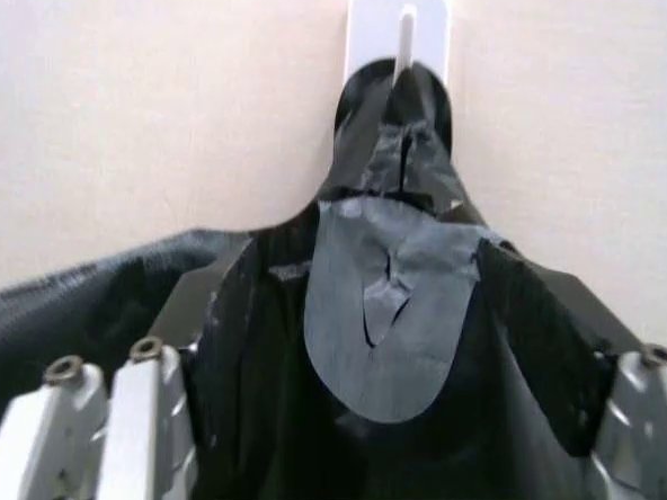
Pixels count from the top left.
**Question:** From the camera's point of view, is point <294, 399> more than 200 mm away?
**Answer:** no

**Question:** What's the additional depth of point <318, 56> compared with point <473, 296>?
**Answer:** 42 mm

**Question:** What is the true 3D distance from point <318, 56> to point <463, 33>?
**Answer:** 75 mm

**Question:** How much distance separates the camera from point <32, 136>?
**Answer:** 200 mm

